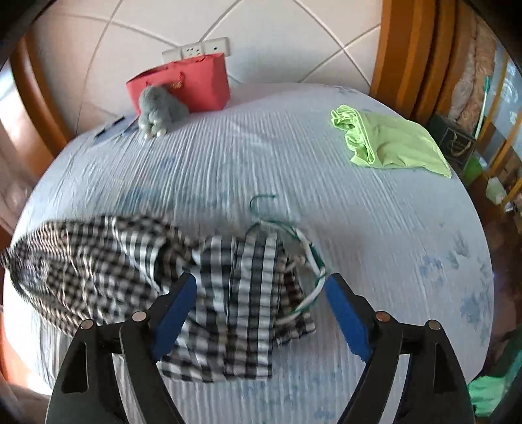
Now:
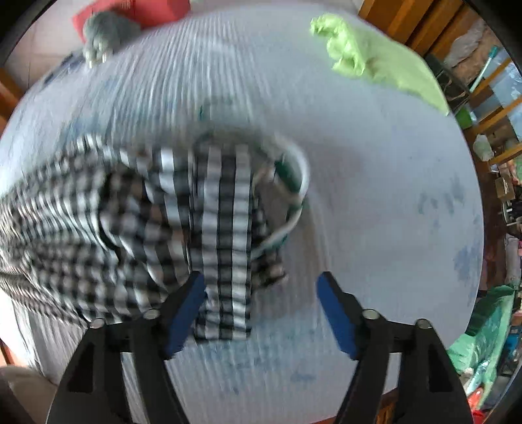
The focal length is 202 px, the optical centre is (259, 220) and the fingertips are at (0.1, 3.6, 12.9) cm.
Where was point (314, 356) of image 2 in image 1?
[334, 396]
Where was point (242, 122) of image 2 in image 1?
[283, 216]
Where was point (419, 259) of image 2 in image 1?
[425, 315]
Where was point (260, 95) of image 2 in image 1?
[294, 190]
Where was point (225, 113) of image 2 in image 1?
[269, 208]
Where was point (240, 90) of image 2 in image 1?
[279, 186]
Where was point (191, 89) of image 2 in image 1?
[240, 184]
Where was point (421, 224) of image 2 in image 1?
[425, 284]
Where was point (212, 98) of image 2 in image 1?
[258, 194]
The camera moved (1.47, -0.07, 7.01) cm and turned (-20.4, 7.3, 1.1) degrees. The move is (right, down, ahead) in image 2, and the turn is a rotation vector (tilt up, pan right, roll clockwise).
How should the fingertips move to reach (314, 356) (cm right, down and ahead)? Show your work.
Match in image 1: (334, 396)
Lens distortion: too large to triangulate
Depth ≈ 17.1 cm
Right of the camera ≈ 5.8 cm
Down from the camera ≈ 14.4 cm
Offset = (right, down, depth) - fingertips = (5.8, 14.4, 17.1) - (0.1, 3.6, 12.9) = (5.7, 10.8, 4.2) cm
Is that point where the fingertips would close? no
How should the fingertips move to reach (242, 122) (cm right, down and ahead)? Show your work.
Match in image 1: (283, 216)
Lens distortion: too large to triangulate
Depth ≈ 19.4 cm
Right of the camera ≈ -1.7 cm
Down from the camera ≈ -10.3 cm
Offset = (right, down, depth) - fingertips = (-1.7, -10.3, 19.4) - (0.1, 3.6, 12.9) = (-1.8, -13.9, 6.5) cm
Is that point where the fingertips would close? no
